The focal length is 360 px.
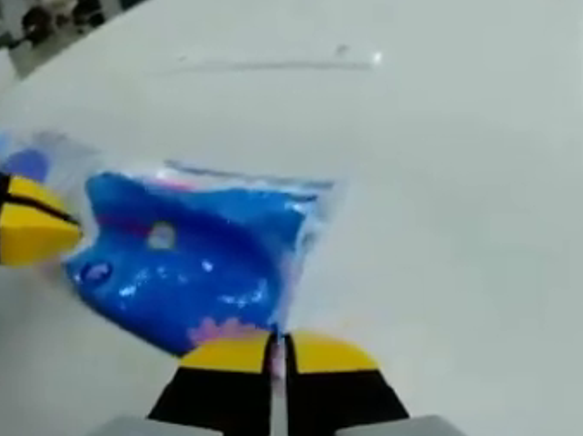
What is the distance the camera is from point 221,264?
0.158 meters

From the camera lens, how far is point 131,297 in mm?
156

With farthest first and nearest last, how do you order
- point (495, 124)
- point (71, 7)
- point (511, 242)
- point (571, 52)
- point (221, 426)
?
point (71, 7) → point (571, 52) → point (495, 124) → point (511, 242) → point (221, 426)

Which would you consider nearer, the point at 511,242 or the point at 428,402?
the point at 428,402

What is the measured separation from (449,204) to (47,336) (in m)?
0.229

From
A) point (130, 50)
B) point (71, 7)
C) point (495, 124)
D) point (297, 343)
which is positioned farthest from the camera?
point (71, 7)

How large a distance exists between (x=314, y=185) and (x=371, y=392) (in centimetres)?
14.4

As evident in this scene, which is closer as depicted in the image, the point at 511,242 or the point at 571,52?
the point at 511,242

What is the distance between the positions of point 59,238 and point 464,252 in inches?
7.89

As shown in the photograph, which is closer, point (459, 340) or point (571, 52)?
point (459, 340)

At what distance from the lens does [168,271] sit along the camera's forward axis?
0.530 ft

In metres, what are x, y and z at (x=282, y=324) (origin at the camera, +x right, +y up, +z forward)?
(-0.004, -0.045, 0.148)

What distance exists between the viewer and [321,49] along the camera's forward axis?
339 mm

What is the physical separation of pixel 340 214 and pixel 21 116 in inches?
20.04

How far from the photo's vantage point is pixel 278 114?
0.873ft

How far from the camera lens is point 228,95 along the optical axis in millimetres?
305

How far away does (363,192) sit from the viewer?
19.7 cm

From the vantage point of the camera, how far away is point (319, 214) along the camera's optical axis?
0.193 m

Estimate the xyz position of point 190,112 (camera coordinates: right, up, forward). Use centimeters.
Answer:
(-8.7, 9.0, 29.7)

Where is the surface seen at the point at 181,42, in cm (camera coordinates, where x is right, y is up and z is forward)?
(-15.3, 24.4, 45.3)

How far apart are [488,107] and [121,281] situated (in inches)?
10.10

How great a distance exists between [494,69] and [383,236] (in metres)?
0.202

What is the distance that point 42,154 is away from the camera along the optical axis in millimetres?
284
